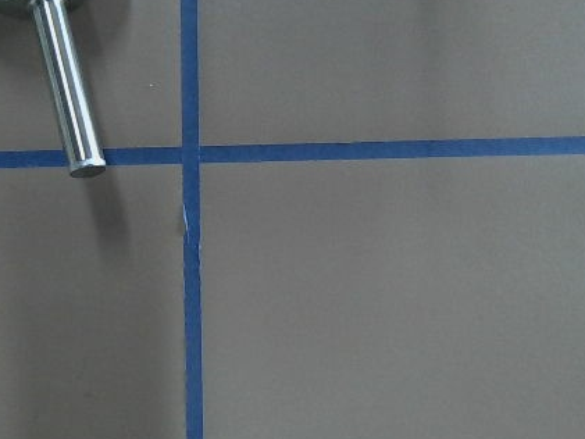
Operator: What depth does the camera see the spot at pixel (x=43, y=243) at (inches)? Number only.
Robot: 14.4
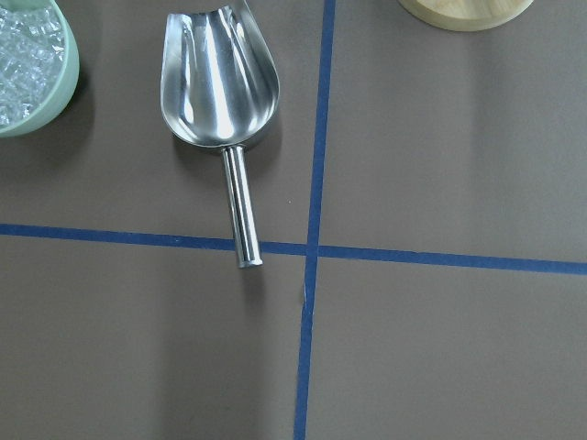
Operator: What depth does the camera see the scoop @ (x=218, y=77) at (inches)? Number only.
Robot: 14.3
